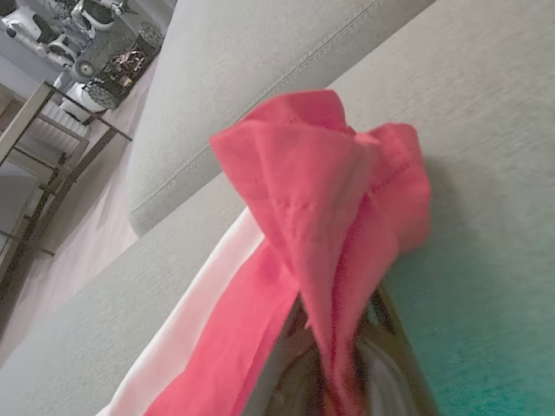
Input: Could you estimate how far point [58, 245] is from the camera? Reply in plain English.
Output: Point [58, 245] has a depth from the camera of 2.291 metres.
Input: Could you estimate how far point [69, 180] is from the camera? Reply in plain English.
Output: Point [69, 180] has a depth from the camera of 2.623 metres.
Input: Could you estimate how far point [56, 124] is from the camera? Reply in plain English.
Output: Point [56, 124] has a depth from the camera of 3.254 metres.
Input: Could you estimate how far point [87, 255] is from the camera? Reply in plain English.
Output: Point [87, 255] has a depth from the camera of 1.850 metres.
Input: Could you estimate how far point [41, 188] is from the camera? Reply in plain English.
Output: Point [41, 188] has a depth from the camera of 2.906 metres.
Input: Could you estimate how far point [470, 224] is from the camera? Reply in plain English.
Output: Point [470, 224] has a depth from the camera of 0.140 metres.
